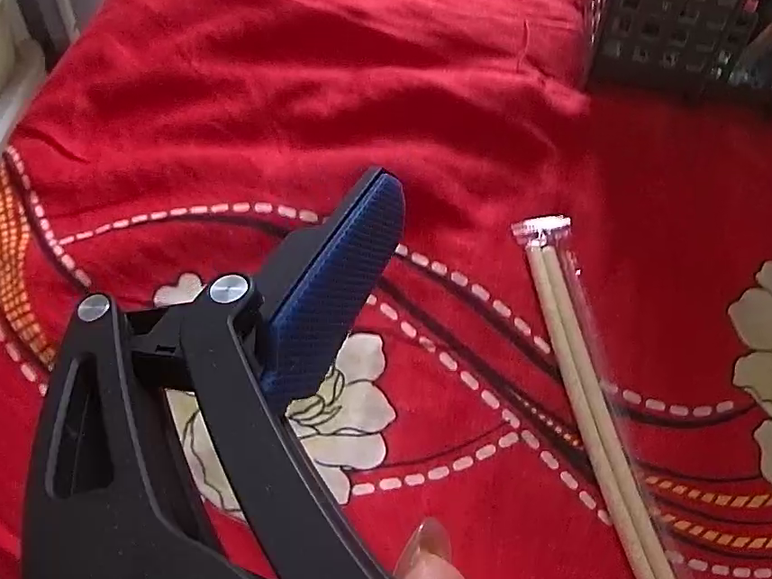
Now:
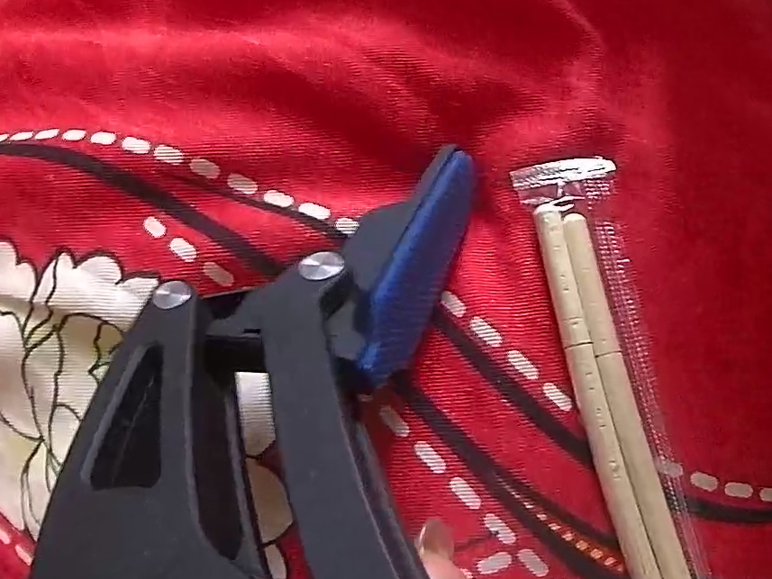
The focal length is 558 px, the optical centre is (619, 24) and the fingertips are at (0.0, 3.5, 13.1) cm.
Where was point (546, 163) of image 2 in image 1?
[530, 220]
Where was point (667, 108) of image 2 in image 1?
[602, 188]
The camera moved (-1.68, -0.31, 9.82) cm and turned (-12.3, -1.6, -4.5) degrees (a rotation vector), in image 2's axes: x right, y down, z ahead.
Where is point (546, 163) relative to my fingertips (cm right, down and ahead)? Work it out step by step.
Same point in image 1: (530, 220)
Lens distortion: too large to triangulate
Depth ≈ 12.0 cm
Right of the camera = (x − centre x) × depth / focal length = (546 − 619) × 12.0 / 558 = -1.6 cm
Down from the camera = (y − centre y) × depth / focal length = (163 − 24) × 12.0 / 558 = 3.0 cm
Offset = (right, down, depth) − fingertips = (-1.6, 3.0, 12.0) − (0.0, 3.5, 13.1) = (-1.6, -0.5, -1.1) cm
Between the fingers? yes
